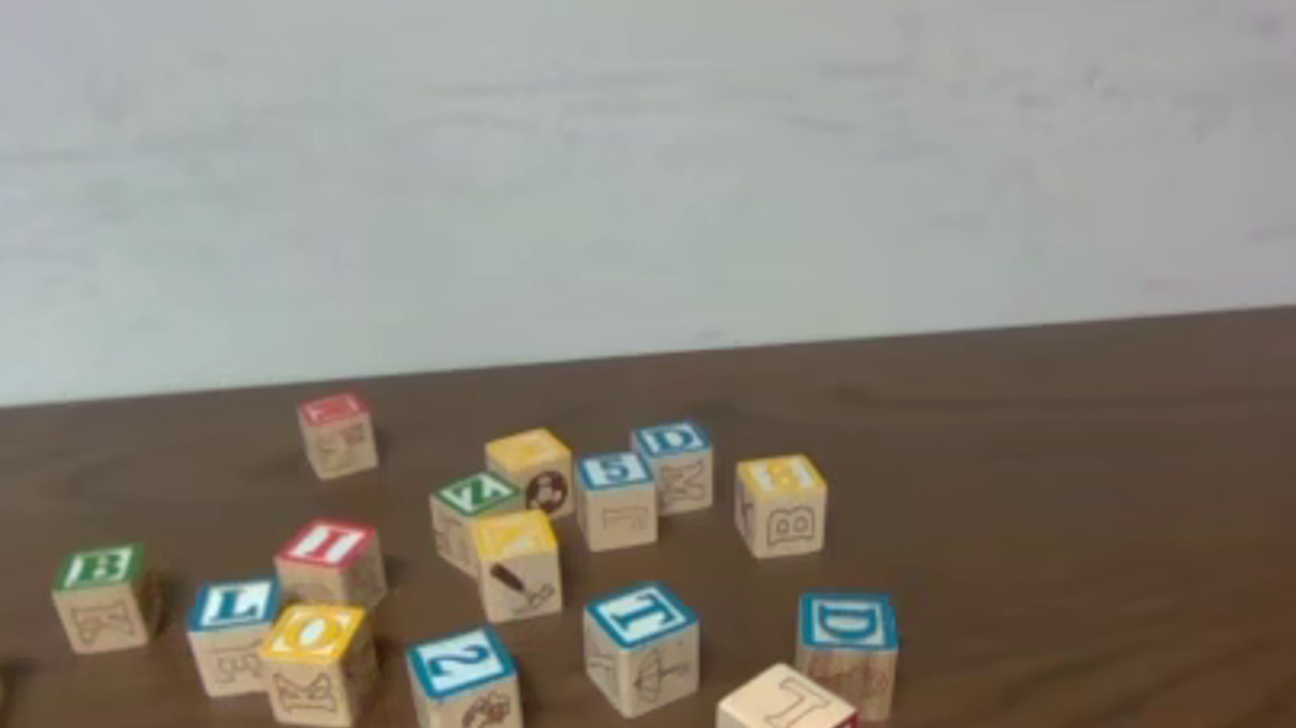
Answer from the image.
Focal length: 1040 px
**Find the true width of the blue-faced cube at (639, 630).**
3.8cm.

